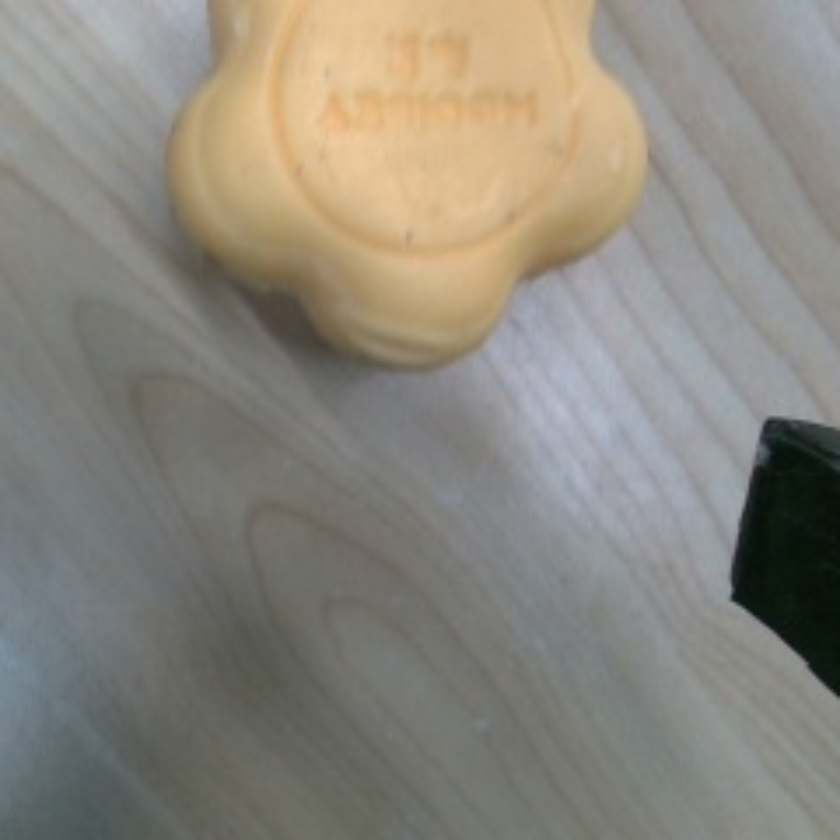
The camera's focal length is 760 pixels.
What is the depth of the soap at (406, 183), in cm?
9.3
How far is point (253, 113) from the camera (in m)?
0.088
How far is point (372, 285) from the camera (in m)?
0.092
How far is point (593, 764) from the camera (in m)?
0.131
